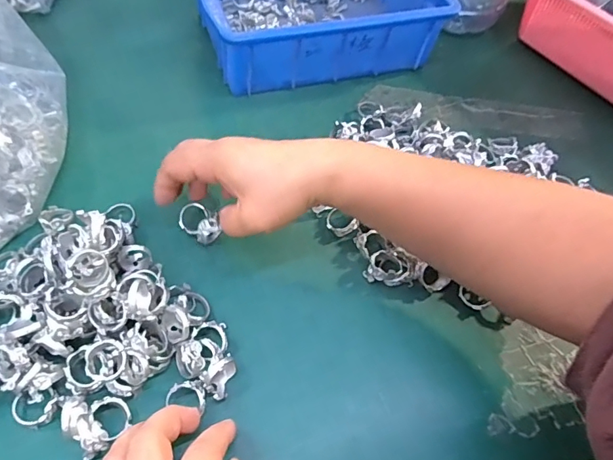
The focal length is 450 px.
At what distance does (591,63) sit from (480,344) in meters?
0.343

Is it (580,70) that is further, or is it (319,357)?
(580,70)

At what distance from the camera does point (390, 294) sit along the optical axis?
35.4 cm

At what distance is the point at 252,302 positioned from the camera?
1.091 feet

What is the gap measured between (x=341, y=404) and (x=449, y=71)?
0.393m

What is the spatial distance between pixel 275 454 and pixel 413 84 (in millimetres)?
395

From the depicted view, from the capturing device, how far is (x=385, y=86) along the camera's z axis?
1.609 ft

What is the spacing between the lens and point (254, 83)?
444 millimetres

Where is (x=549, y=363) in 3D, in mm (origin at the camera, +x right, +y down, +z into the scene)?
(176, 99, 342)

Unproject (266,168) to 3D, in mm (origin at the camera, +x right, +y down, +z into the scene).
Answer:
(-26, -39, 282)

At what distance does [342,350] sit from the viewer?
324 millimetres

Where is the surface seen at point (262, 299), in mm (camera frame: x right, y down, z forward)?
(-34, 53, 335)

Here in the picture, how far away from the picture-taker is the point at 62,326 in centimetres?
26.6

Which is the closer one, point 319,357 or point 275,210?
point 275,210

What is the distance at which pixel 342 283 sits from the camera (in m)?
0.354

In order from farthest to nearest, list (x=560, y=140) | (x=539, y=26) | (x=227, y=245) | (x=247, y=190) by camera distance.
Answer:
1. (x=539, y=26)
2. (x=560, y=140)
3. (x=227, y=245)
4. (x=247, y=190)

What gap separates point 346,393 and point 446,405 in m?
0.070

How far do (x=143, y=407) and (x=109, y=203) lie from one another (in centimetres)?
17.3

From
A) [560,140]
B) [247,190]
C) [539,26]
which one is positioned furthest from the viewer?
[539,26]

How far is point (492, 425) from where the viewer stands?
0.310 m

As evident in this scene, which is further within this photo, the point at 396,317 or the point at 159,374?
the point at 396,317

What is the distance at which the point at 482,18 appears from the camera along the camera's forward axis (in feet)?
1.789

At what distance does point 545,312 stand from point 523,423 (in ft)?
0.299
